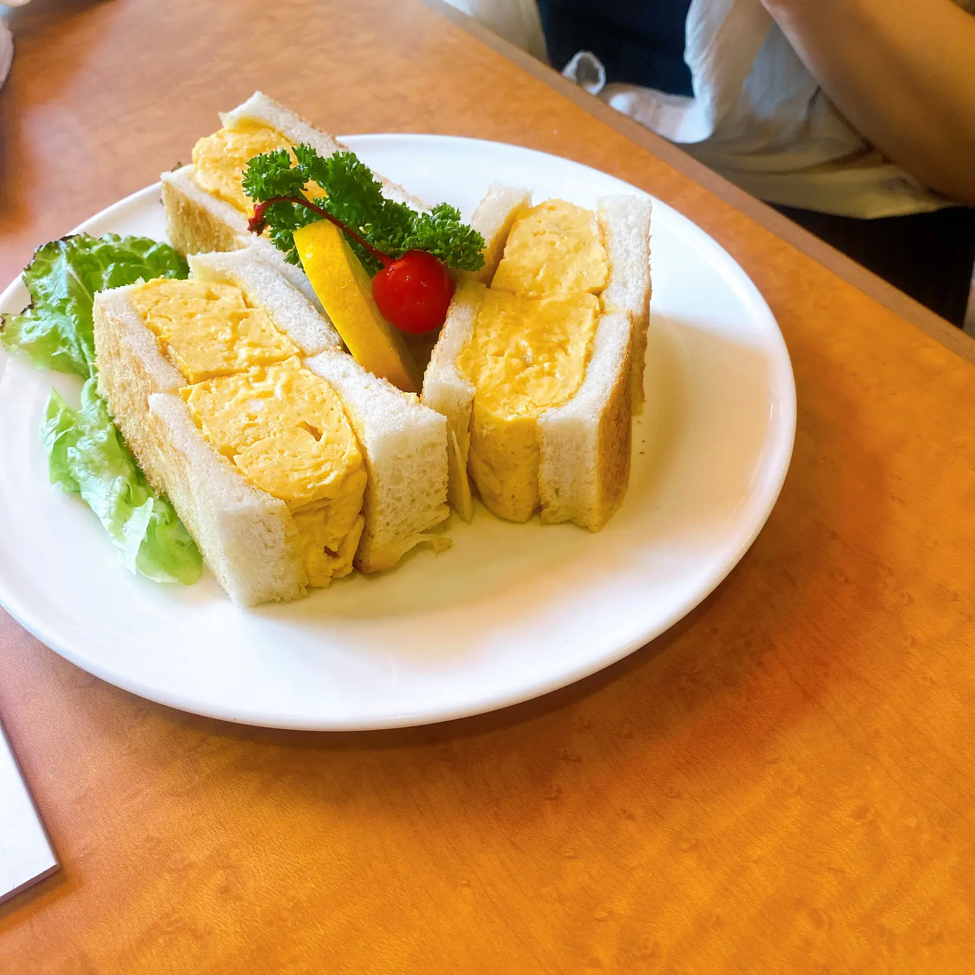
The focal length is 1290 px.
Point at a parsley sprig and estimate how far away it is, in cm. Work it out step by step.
Position in the image: (355, 211)
Edge pixels: (244, 173), (481, 255)
Apparent span = sqrt((481 - 244)^2 + (255 - 173)^2) = 251 px
True span: about 7.6 cm
Distance = focal length * true span / apparent span = 1290 * 7.6 / 251 = 39.1 cm
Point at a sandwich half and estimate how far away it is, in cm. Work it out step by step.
Position in the image: (264, 428)
Edge pixels: (121, 288), (396, 560)
Apparent span = sqrt((396 - 121)^2 + (560 - 288)^2) = 387 px
True span: about 11.0 cm
Distance = focal length * true span / apparent span = 1290 * 11.0 / 387 = 36.7 cm
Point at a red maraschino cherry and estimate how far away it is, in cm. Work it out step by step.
Position in the image: (398, 278)
Edge pixels: (267, 200), (444, 311)
Apparent span = sqrt((444 - 267)^2 + (311 - 200)^2) = 209 px
True span: about 6.3 cm
Distance = focal length * true span / apparent span = 1290 * 6.3 / 209 = 38.9 cm
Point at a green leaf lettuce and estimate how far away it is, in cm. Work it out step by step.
Position in the image: (117, 490)
Edge pixels: (50, 394), (185, 583)
Apparent span = sqrt((185 - 50)^2 + (583 - 394)^2) = 232 px
True span: about 6.8 cm
Distance = focal length * true span / apparent span = 1290 * 6.8 / 232 = 37.8 cm
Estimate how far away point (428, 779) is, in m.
0.336
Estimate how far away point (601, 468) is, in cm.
36.2
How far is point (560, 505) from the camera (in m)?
0.374
